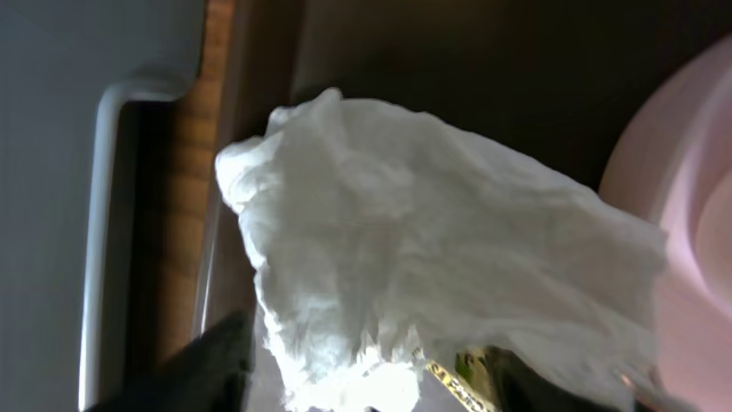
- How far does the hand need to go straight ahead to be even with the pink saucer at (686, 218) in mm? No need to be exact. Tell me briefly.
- 20mm in the pointing direction.
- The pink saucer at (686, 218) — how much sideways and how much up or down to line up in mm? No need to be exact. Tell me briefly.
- 90mm to the right and 26mm up.
